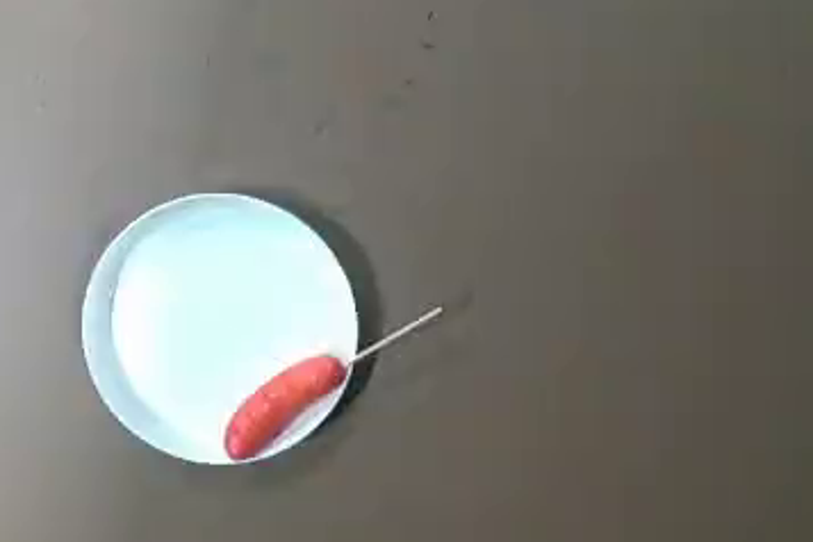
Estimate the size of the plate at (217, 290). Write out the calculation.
Real size ≈ 18.1 cm
Edges: (110, 406), (311, 228)
Size in the image = sqrt((311 - 110)^2 + (406 - 228)^2) = 268 px
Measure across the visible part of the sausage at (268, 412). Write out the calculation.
Real size ≈ 9.4 cm
Edges: (226, 448), (334, 356)
Size in the image = sqrt((334 - 226)^2 + (448 - 356)^2) = 142 px
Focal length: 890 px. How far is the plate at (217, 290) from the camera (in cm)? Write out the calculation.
Distance = focal length * real size / size in the image = 890 * 18.1 / 268 = 60.1 cm
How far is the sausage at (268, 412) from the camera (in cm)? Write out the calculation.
Distance = focal length * real size / size in the image = 890 * 9.4 / 142 = 58.9 cm
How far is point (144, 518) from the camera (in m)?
0.621
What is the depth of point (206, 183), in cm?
59.0
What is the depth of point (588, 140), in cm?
57.5
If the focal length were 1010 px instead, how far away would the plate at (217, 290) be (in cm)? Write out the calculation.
Distance = focal length * real size / size in the image = 1010 * 18.1 / 268 = 68.2 cm
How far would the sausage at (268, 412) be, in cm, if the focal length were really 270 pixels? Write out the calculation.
Distance = focal length * real size / size in the image = 270 * 9.4 / 142 = 17.9 cm
